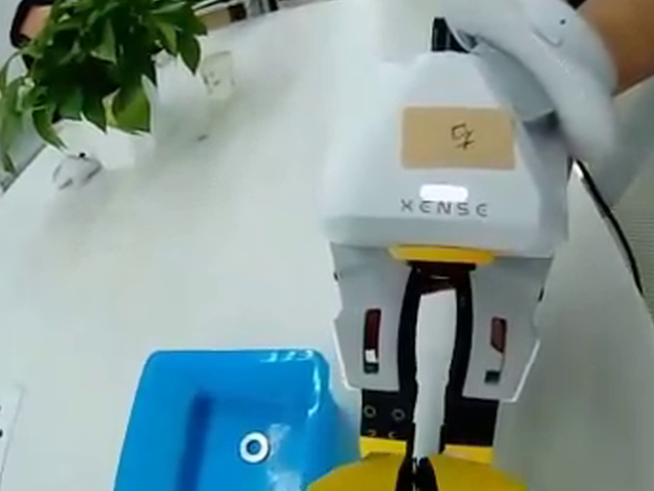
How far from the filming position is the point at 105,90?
1.484ft

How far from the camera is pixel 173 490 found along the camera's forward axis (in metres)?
0.208

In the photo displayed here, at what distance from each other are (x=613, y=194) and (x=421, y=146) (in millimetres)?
339

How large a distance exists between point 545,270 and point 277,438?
184mm

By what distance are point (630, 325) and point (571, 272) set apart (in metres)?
0.064

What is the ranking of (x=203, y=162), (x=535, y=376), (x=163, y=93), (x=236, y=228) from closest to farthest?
(x=535, y=376) → (x=236, y=228) → (x=203, y=162) → (x=163, y=93)

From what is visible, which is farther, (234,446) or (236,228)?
(236,228)

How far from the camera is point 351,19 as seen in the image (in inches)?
40.51

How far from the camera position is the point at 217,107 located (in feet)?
2.214

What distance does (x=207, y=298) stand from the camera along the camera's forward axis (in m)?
0.335

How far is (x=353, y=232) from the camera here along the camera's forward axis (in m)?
0.098

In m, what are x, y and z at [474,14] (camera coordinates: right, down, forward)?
(0.035, -0.061, 0.087)

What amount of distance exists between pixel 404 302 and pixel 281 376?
4.04 inches

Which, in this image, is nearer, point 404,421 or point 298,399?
point 404,421

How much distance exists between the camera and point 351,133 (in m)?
0.097

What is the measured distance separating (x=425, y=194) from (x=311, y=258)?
0.840ft

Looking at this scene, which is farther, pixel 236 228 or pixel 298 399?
pixel 236 228

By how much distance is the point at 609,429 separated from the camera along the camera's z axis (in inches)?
6.85

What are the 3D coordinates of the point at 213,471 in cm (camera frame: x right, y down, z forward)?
(-8.0, 13.9, 21.9)

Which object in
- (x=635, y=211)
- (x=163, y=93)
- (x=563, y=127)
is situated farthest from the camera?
(x=163, y=93)

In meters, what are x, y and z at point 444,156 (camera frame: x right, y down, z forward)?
(0.026, -0.020, 0.086)

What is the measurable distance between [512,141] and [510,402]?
0.185 meters

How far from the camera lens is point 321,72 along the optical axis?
693mm
